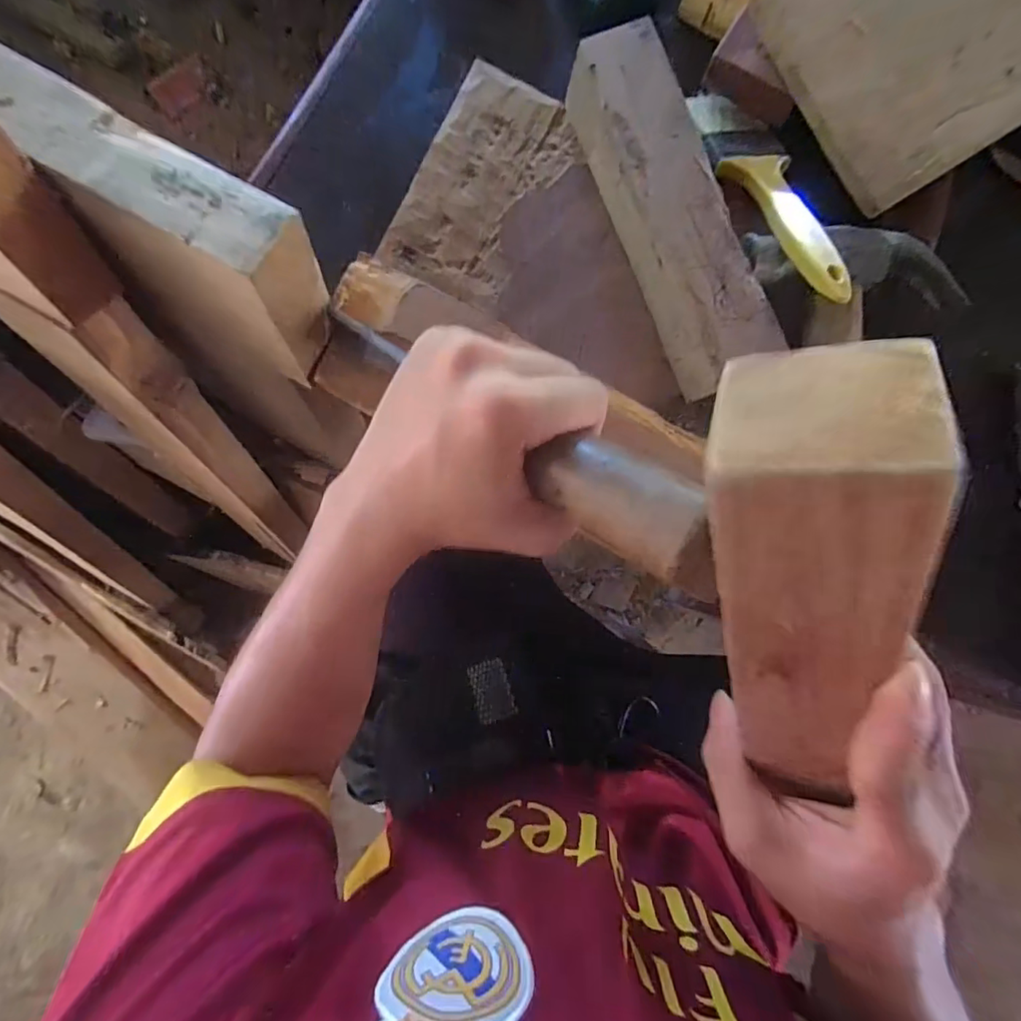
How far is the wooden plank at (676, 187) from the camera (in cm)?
28.2
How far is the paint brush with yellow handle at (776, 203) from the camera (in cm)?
29.1
